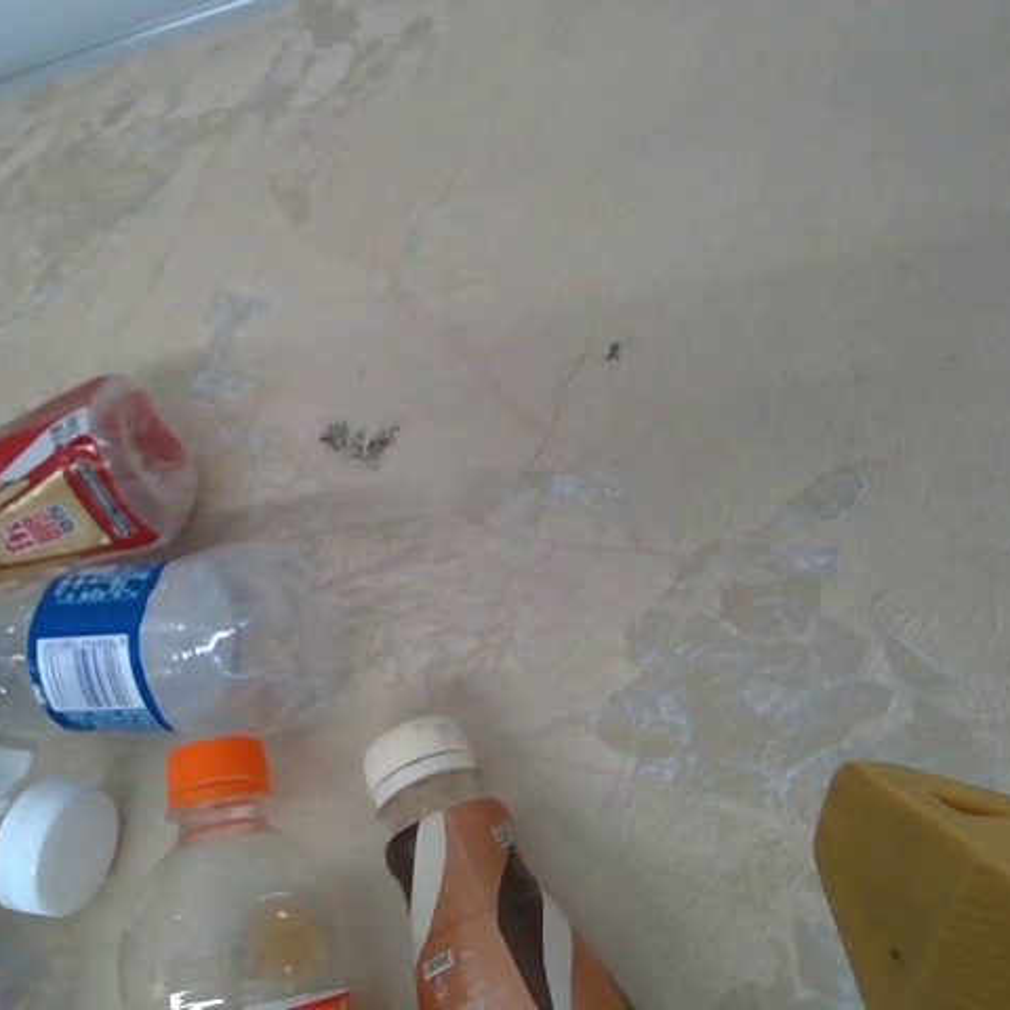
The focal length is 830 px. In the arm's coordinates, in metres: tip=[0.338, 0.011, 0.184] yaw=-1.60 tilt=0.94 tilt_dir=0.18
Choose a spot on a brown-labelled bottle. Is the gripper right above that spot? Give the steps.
Brown-labelled bottle: pixel (474, 905)
Going straight down, the gripper lands at: (563, 854)
Offset right in the picture ≈ -0.019 m
Offset up in the picture ≈ -0.014 m
Picture right, in the arm's axes = (cos(yaw), sin(yaw)) = (cos(-1.60), sin(-1.60)) = (-0.029, -1.000)
Picture up, in the arm's axes = (-sin(yaw), cos(yaw)) = (1.000, -0.029)
Move = offset right × picture right + offset up × picture up = -0.019 × (-0.029, -1.000) + (-0.014) × (1.000, -0.029) = (-0.013, 0.019) m
Target = tip + move = (0.338, 0.011) + (-0.013, 0.019) = (0.325, 0.030) m
Length of the move = √((-0.013)² + 0.019²) = 0.023 m
Lined up (within 0.02 m)? 0.023 ≥ 0.02, so no
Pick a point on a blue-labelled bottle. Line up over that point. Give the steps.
Blue-labelled bottle: pixel (127, 640)
Going straight down, the gripper lands at: (563, 854)
Offset right in the picture ≈ -0.117 m
Offset up in the picture ≈ 0.057 m
Picture right, in the arm's axes = (cos(yaw), sin(yaw)) = (cos(-1.60), sin(-1.60)) = (-0.029, -1.000)
Picture up, in the arm's axes = (-sin(yaw), cos(yaw)) = (1.000, -0.029)
Move = offset right × picture right + offset up × picture up = -0.117 × (-0.029, -1.000) + 0.057 × (1.000, -0.029) = (0.060, 0.115) m
Target = tip + move = (0.338, 0.011) + (0.060, 0.115) = (0.398, 0.126) m
Length of the move = √(0.060² + 0.115²) = 0.130 m
Already lined up (within 0.02 m)? 0.130 ≥ 0.02, so no
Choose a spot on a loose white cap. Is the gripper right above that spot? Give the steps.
Loose white cap: pixel (53, 846)
Going straight down, the gripper lands at: (563, 854)
Offset right in the picture ≈ -0.150 m
Offset up in the picture ≈ 0.001 m
Picture right, in the arm's axes = (cos(yaw), sin(yaw)) = (cos(-1.60), sin(-1.60)) = (-0.029, -1.000)
Picture up, in the arm's axes = (-sin(yaw), cos(yaw)) = (1.000, -0.029)
Move = offset right × picture right + offset up × picture up = -0.150 × (-0.029, -1.000) + 0.001 × (1.000, -0.029) = (0.005, 0.150) m
Target = tip + move = (0.338, 0.011) + (0.005, 0.150) = (0.343, 0.161) m
Length of the move = √(0.005² + 0.150²) = 0.150 m
Lined up (within 0.02 m)? 0.150 ≥ 0.02, so no
